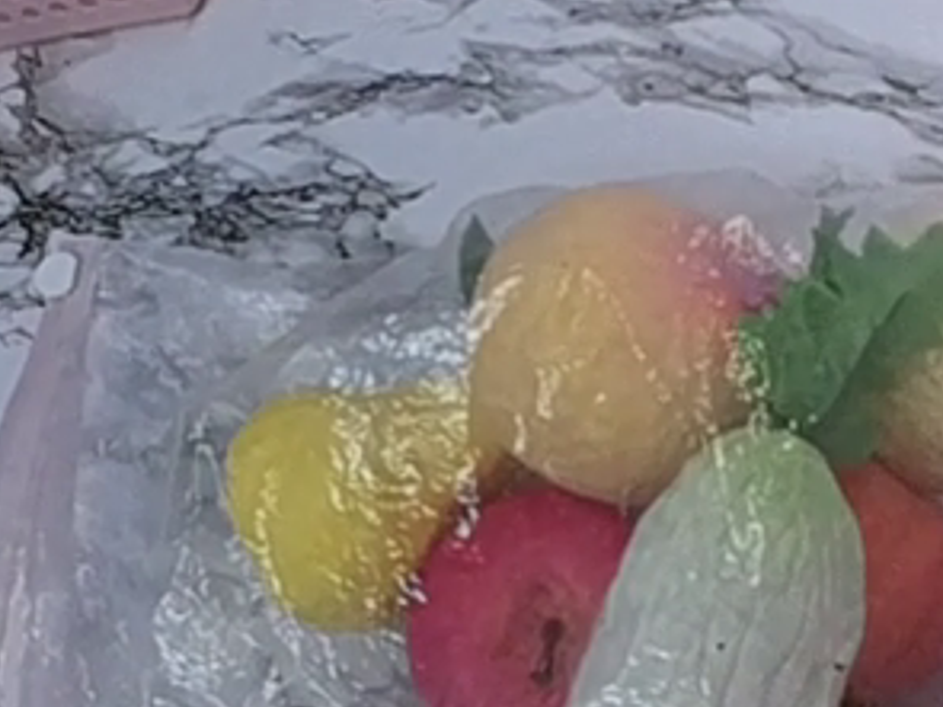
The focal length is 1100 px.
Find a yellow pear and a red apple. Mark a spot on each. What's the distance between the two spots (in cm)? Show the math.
Yellow pear: at (346, 478), depth ≈ 27.2 cm
Red apple: at (503, 619), depth ≈ 25.6 cm
Gap across the image ≈ 4.9 cm
Depth gap = 27.2 − 25.6 = 1.6 cm
Straight-line distance = √(gap across the image² + depth gap²) = √(4.9² + 1.6²) = 5.2 cm
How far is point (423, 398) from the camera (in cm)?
27.7
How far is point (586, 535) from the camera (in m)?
0.26
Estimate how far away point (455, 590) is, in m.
0.26
